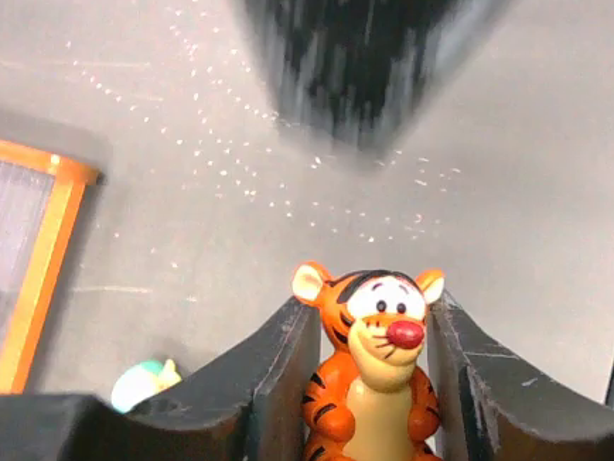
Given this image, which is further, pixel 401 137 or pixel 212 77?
pixel 212 77

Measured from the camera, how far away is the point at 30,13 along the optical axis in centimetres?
42.0

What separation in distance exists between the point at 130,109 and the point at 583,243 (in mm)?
289

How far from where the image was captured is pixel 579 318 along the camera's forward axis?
10.22 inches

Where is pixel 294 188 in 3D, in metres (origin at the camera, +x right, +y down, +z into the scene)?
(-0.006, -0.024, 0.325)

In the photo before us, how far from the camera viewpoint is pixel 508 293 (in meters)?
0.274

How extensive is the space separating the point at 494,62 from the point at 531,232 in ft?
0.313

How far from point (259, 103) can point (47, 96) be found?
164 mm

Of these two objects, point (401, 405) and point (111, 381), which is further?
point (111, 381)

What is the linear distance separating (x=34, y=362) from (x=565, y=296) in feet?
1.076

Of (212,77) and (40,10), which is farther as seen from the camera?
(40,10)

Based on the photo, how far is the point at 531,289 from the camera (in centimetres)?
27.0

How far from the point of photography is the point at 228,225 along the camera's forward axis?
337 millimetres

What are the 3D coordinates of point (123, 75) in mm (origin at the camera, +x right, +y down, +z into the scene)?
(-120, -103, 381)

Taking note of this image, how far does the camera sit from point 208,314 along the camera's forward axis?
33.4 cm

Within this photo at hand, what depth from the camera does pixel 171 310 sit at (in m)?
0.344

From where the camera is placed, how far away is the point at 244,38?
1.150 ft

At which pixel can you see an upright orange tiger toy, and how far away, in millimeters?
(369, 415), 107 millimeters
